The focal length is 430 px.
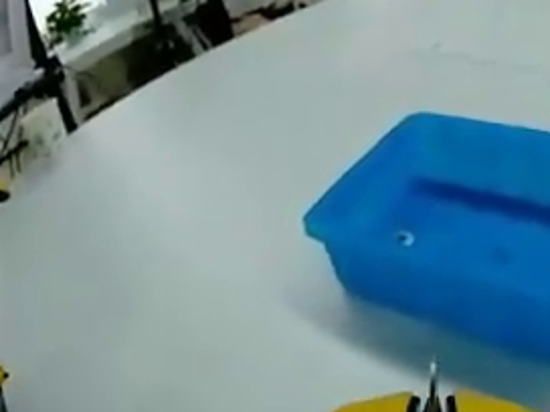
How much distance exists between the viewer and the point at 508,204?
236 mm

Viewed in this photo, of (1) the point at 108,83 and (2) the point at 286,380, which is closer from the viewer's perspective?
(2) the point at 286,380

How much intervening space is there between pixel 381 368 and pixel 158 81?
0.697m

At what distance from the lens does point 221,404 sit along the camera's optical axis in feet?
0.682

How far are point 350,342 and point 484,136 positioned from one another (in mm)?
145

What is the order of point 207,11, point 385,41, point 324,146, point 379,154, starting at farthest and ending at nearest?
point 207,11 > point 385,41 > point 324,146 > point 379,154

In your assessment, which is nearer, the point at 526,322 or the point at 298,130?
the point at 526,322

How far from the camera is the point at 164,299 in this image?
0.286 m

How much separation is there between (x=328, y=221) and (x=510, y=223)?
112 mm

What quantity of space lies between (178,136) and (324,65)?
214 mm

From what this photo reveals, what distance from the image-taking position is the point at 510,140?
22.1cm

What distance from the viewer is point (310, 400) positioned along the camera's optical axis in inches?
7.59

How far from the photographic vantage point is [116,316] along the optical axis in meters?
0.289

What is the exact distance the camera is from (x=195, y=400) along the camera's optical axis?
0.215 m

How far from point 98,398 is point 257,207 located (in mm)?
186

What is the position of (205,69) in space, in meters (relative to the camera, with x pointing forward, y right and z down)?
(0.714, -0.132, -0.228)

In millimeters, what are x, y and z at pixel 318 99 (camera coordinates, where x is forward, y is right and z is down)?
(460, 45, -116)

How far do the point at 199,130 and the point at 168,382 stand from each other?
1.063ft

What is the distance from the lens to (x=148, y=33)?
6.580 feet

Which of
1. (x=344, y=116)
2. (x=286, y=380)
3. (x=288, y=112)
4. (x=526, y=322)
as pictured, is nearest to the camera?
(x=526, y=322)

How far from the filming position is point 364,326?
0.216 m

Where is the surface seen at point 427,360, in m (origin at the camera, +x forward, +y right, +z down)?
(0.186, 0.069, 0.075)
